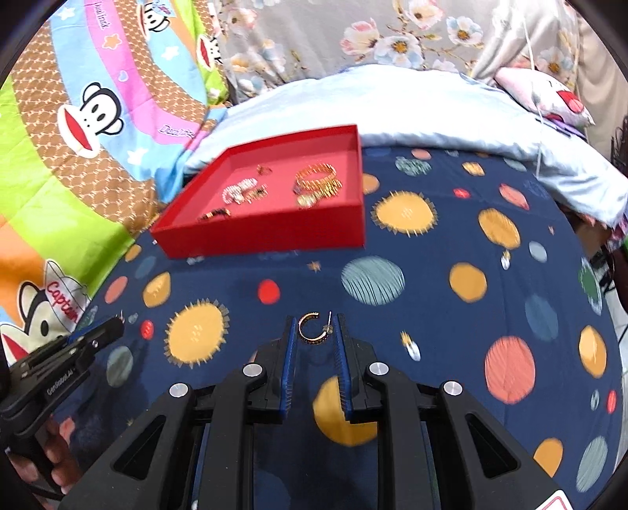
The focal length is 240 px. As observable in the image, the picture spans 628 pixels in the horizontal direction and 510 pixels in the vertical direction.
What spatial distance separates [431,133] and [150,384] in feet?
1.618

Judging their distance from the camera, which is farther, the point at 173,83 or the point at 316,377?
the point at 173,83

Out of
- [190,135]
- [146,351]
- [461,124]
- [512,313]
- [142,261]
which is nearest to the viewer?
[512,313]

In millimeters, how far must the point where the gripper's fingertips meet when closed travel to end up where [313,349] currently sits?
42

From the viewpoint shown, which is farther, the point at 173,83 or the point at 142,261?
the point at 173,83

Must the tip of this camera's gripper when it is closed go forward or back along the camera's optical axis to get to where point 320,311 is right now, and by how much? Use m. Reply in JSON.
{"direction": "forward", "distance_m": 0.054}

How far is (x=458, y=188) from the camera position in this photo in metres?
0.258

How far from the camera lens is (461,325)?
0.149m

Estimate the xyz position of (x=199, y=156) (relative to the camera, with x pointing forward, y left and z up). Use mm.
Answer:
(445, 251, 232)

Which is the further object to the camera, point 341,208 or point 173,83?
point 173,83

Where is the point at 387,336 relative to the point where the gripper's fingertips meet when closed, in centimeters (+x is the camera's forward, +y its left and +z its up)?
(2.9, -4.9, -1.4)

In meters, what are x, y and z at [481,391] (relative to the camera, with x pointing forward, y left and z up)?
(0.114, -0.107, -0.082)

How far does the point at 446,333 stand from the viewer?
14.9cm

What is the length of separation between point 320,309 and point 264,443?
108 millimetres

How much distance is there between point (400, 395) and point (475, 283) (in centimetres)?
15.2

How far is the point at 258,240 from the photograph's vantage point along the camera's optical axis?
22.6 centimetres

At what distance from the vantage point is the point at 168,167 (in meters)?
0.419

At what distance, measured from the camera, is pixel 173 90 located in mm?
518

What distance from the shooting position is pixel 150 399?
0.150 metres

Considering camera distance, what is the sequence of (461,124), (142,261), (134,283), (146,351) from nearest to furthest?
1. (146,351)
2. (134,283)
3. (142,261)
4. (461,124)

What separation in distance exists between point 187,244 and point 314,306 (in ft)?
0.533

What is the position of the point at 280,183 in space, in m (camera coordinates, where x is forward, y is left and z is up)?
(0.338, 0.052, 0.118)

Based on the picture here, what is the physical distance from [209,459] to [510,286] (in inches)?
8.85

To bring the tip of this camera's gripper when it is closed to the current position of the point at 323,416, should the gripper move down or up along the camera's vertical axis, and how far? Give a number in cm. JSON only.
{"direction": "down", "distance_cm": 5.8}

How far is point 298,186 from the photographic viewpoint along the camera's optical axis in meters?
0.319

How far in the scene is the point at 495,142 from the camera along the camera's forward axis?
29.4 centimetres
